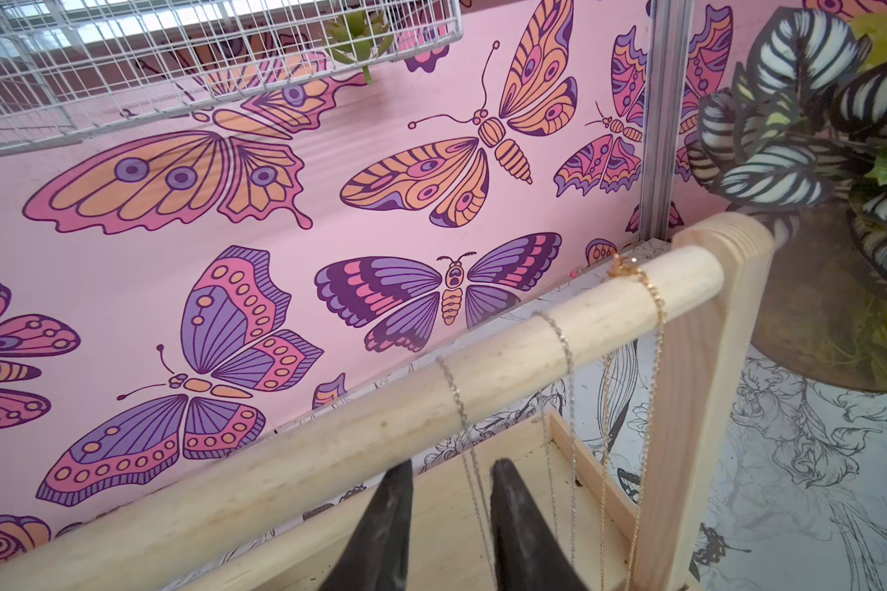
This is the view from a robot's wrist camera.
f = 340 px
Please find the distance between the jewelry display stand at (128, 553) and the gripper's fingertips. Approx. 69mm.
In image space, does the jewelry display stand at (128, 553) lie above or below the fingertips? Below.
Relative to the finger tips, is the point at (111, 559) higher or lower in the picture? Lower.
